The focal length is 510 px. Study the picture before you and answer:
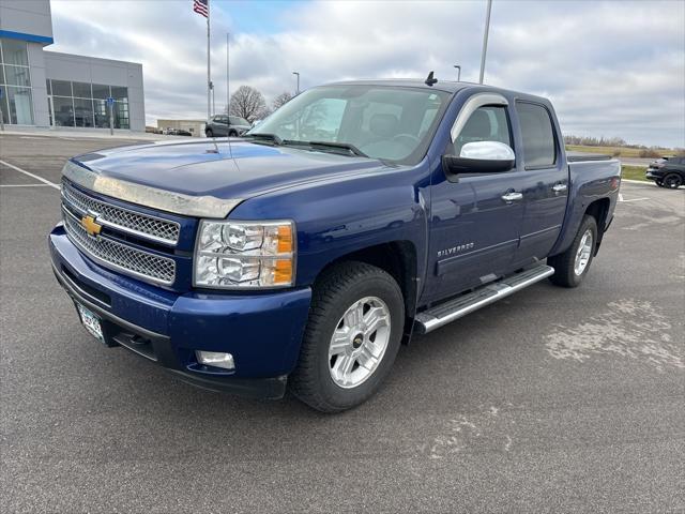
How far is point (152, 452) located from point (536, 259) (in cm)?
366

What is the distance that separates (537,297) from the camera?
5.45 m

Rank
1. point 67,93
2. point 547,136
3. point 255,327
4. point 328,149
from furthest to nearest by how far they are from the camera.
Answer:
point 67,93 → point 547,136 → point 328,149 → point 255,327

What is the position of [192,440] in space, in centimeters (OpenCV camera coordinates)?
(-79, 96, 268)

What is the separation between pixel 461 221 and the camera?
336cm

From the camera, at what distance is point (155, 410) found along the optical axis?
291 centimetres

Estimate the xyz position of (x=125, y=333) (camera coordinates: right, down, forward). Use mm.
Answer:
(-1095, 387, 2592)

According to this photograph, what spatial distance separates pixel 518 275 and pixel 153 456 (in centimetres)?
336

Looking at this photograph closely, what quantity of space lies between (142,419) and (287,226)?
143cm

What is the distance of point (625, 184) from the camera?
2298 centimetres

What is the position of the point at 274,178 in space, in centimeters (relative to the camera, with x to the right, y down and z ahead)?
(-34, -39, 254)

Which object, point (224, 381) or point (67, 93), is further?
point (67, 93)

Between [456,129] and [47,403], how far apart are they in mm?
2996

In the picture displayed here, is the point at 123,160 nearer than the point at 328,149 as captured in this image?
Yes

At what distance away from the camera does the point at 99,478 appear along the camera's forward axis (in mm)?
2361

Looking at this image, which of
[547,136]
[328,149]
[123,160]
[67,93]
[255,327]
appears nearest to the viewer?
[255,327]

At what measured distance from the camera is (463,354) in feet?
12.8

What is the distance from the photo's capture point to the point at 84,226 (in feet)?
9.34

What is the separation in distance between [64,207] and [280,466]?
219 cm

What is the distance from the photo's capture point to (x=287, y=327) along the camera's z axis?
239cm

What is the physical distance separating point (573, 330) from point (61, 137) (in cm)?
3141

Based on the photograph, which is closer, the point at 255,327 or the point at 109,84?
the point at 255,327

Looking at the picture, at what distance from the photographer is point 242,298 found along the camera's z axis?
90.5 inches
